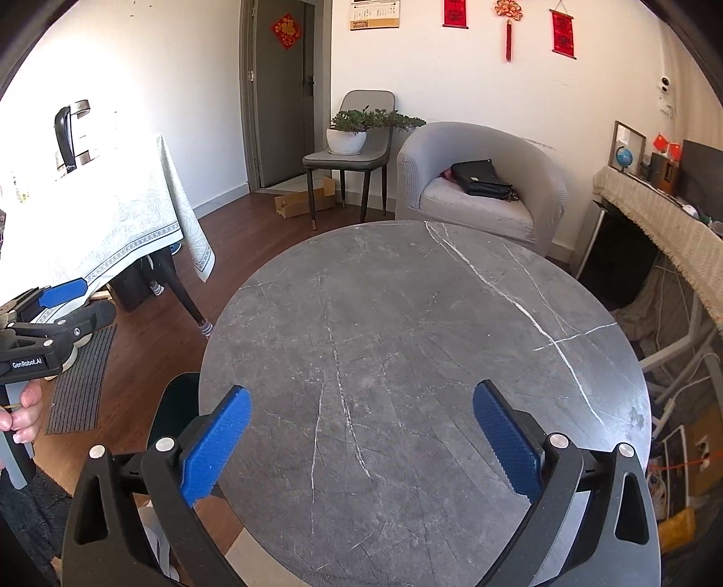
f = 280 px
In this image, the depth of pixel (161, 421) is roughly 394 mm.
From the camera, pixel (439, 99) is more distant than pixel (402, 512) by 1077 mm.
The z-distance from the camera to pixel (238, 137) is 1850 mm.
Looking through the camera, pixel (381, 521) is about 127 mm away.
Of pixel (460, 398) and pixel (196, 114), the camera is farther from pixel (196, 114).
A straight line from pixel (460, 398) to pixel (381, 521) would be 109 mm long.
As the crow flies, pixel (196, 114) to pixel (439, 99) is 1680 mm.
